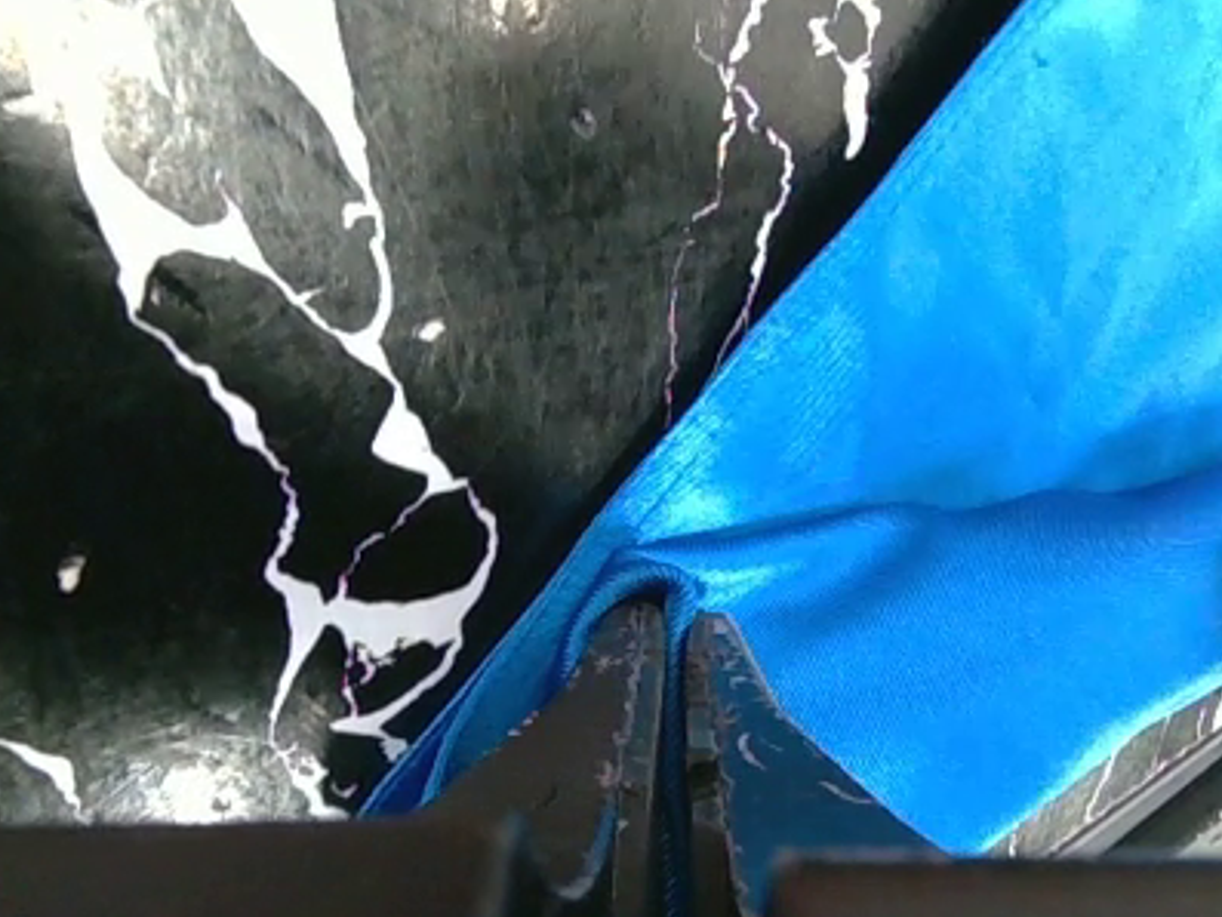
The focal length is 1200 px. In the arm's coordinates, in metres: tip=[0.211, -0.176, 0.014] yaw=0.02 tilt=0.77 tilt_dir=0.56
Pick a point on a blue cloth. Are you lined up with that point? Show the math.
Blue cloth: at (971, 487)
Going straight down, the gripper lands at: (681, 631)
Error right in the image ≈ 0.057 m
Error up in the image ≈ 0.001 m
Image right, in the arm's axes = (cos(yaw), sin(yaw)) = (cos(0.02), sin(0.02)) = (1.000, 0.020)
Image up, in the arm's axes = (-sin(yaw), cos(yaw)) = (-0.020, 1.000)
Move = error right · image right + error up · image up = 0.057 · (1.000, 0.020) + 0.001 · (-0.020, 1.000) = (0.057, 0.002) m
Target = tip + move = (0.211, -0.176) + (0.057, 0.002) = (0.268, -0.174) m
Distance to move = √(0.057² + 0.002²) = 0.057 m
Lined up (within 0.02 m)? 0.057 ≥ 0.02, so no
